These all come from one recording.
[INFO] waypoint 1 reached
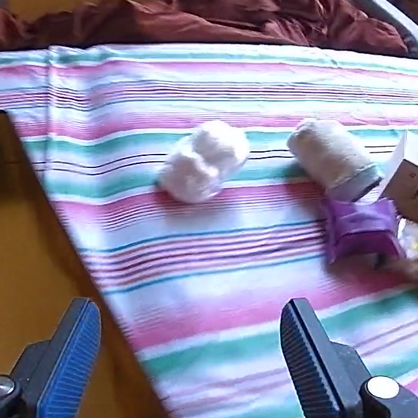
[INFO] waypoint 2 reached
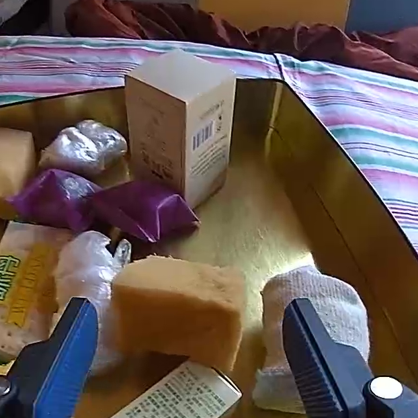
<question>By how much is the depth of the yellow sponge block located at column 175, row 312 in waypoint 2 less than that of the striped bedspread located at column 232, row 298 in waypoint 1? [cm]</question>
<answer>7.6 cm</answer>
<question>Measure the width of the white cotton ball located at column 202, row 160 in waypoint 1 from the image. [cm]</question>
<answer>around 4.3 cm</answer>
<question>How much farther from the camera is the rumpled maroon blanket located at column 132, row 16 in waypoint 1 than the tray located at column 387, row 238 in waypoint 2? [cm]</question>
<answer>19.9 cm</answer>
